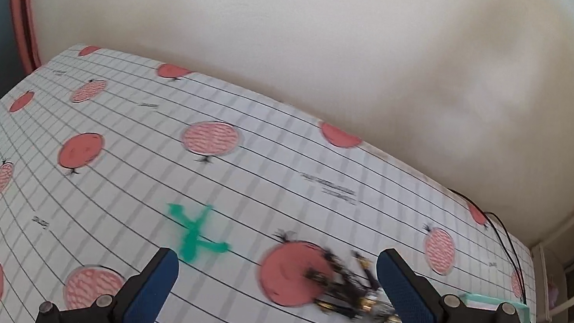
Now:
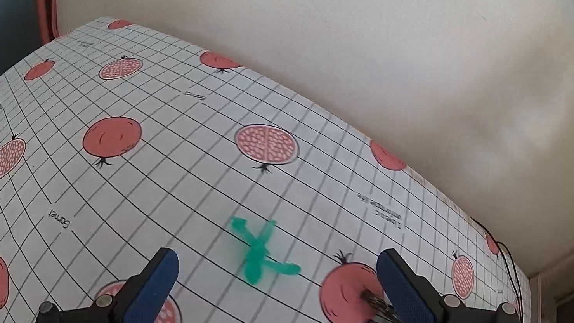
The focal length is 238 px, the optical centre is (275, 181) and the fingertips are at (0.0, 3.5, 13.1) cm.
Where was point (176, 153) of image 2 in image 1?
[131, 157]
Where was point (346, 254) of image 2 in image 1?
[287, 233]
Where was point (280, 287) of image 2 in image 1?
[216, 266]
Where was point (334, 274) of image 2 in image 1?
[275, 253]
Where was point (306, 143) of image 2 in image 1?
[249, 132]
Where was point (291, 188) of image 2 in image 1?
[230, 175]
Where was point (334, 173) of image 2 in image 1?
[277, 157]
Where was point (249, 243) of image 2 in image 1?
[187, 226]
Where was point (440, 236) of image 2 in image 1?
[406, 210]
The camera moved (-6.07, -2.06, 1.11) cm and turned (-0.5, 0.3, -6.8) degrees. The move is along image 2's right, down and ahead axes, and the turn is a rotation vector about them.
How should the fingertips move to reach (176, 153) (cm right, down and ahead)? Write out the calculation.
In image 1: (131, 157)
Lens distortion: too large to triangulate
Depth by eye ≈ 21.1 cm
Right of the camera ≈ -9.4 cm
Down from the camera ≈ -2.6 cm
From the fingertips = (right, down, depth) − fingertips = (-9.4, -2.6, 21.1) − (0.0, 3.5, 13.1) = (-9.4, -6.1, 8.0) cm
Is that point where the fingertips would close? no
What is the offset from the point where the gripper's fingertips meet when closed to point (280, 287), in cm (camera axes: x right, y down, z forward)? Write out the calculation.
In image 1: (216, 266)
Lens distortion: small
Corrected for the turn = (216, 266) rotated by (0.5, -0.3, 6.8) degrees = (205, 256)
Shift in x = 205 − 280 = -75 px
Pixels from centre = 205 − 275 = -70 px
Depth = (focal length × move right − pixels from centre × move ahead) ÷ shift = (238 × (-6.07) − (-70) × 1.11) ÷ (-75) = (-1444.66 − (-77.7)) ÷ (-75) = -1366.96 ÷ (-75) = 18.2 cm
Right of the camera ≈ 0.4 cm
Down from the camera ≈ 8.7 cm
From the fingertips = (right, down, depth) − fingertips = (0.4, 8.7, 18.2) − (0.0, 3.5, 13.1) = (0.4, 5.2, 5.1) cm
Is that point where the fingertips would close? no
